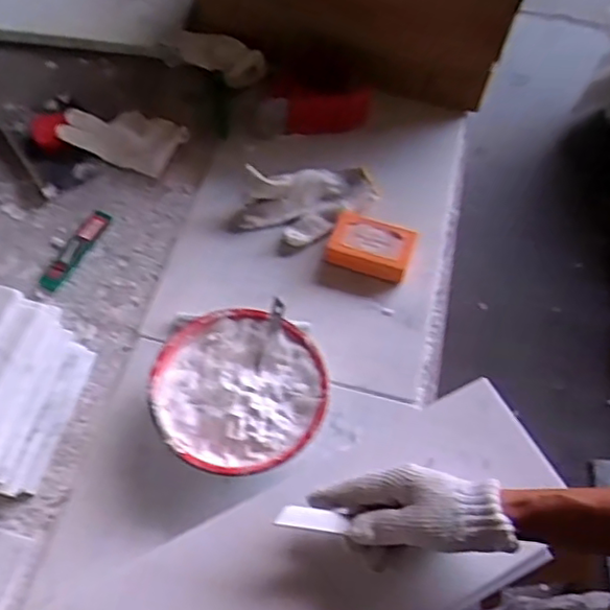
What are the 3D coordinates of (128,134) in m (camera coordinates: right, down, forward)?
(-0.220, -0.213, 0.816)

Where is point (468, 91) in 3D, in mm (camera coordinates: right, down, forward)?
(218, -285, 872)

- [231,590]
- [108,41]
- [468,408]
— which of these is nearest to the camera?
[231,590]

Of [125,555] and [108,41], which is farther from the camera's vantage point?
[108,41]

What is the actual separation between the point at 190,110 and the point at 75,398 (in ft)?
1.329

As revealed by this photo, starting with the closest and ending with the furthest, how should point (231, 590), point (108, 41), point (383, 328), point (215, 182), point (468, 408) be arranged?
point (231, 590) → point (468, 408) → point (383, 328) → point (215, 182) → point (108, 41)

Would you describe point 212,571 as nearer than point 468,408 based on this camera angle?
Yes

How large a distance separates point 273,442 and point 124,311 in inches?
9.41

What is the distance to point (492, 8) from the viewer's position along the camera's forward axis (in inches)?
30.44

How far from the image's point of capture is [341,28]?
81.3cm

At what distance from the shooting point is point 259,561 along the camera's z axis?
1.772 ft

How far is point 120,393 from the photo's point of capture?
2.217ft

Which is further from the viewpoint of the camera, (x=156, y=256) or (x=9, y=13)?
(x=9, y=13)

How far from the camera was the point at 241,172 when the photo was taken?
2.540 feet

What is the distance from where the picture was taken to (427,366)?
0.707 metres

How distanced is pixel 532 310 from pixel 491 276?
15.2cm

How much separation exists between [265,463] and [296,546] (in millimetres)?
79

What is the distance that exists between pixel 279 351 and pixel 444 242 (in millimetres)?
281

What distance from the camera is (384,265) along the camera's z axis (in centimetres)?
73.0

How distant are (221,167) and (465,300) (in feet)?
2.902

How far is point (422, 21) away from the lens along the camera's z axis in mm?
793

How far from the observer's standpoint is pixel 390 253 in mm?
733

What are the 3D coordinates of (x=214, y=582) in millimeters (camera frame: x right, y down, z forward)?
(-74, 226, 534)
